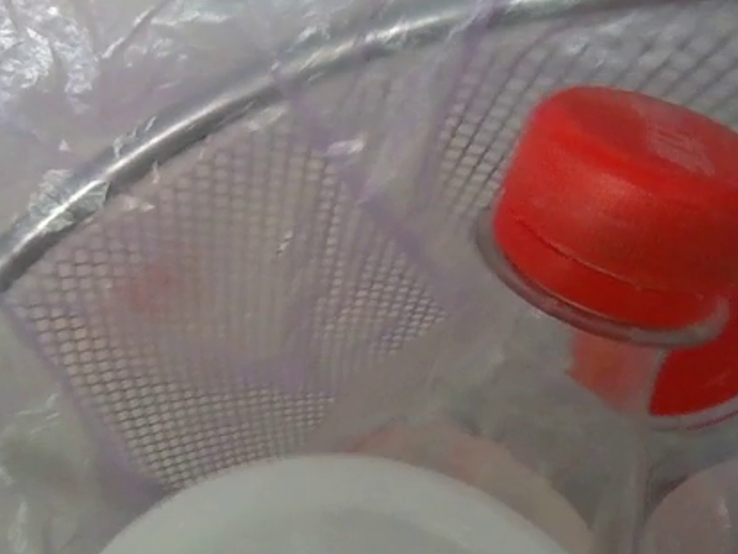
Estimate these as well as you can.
<question>What's the z-distance of the point at 192,179 from the camera?</question>
<answer>12.4 centimetres</answer>
<question>Which of the point at 65,181 or the red-capped bottle at 638,215 is the shorter distance from the camera?</question>
<answer>the red-capped bottle at 638,215</answer>
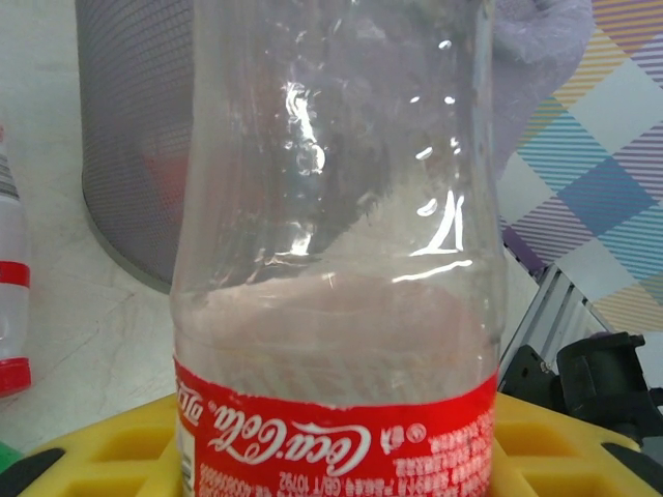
<question>What's the z-distance of the grey bin at 135,155 from the camera?</question>
<answer>23.3 centimetres</answer>
<question>Which of the point at 153,260 or the point at 611,20 is the shorter distance from the camera?</question>
<answer>the point at 153,260</answer>
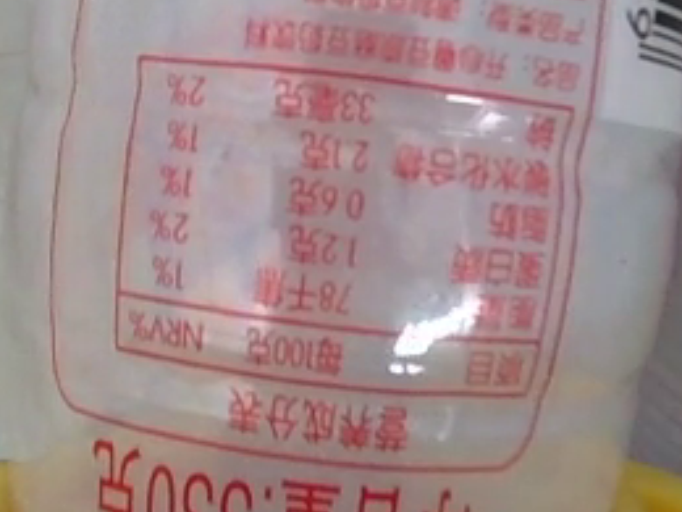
<question>What's the z-distance of the point at 552,358 from the camera?</question>
<answer>6.6 centimetres</answer>
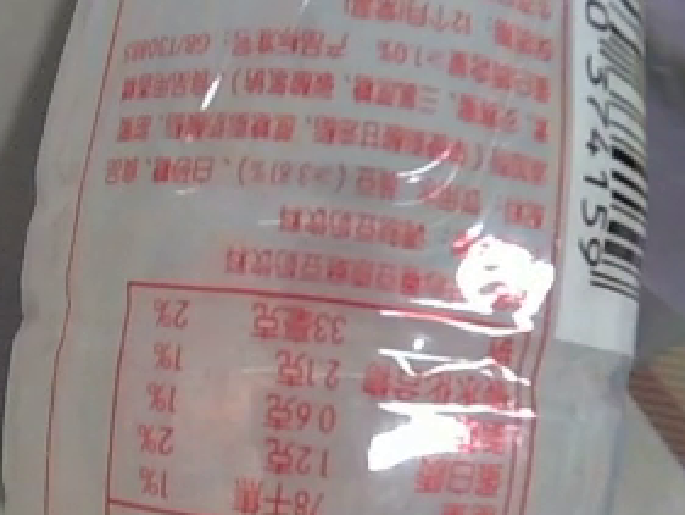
<question>What's the z-distance of the bottle at 327,301 from the camera?</question>
<answer>6.1 centimetres</answer>
